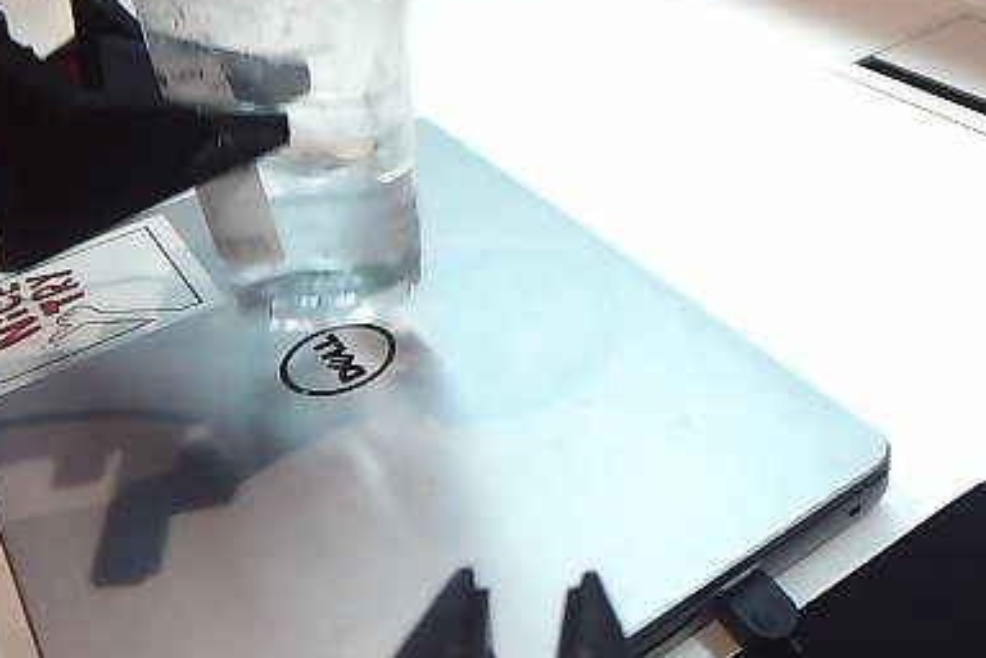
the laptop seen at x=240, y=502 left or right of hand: left
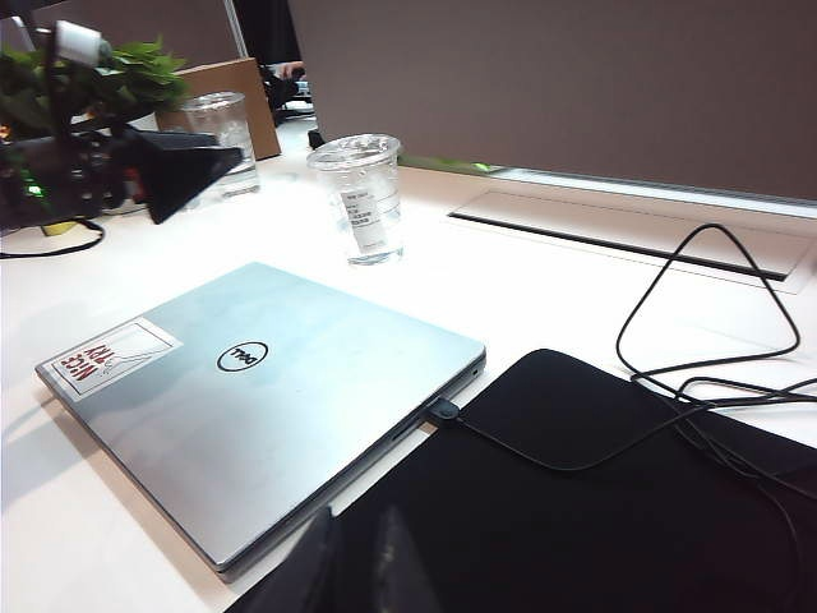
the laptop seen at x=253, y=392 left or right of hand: left
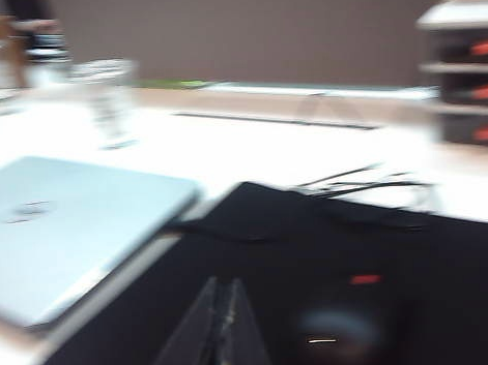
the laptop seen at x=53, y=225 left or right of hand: left
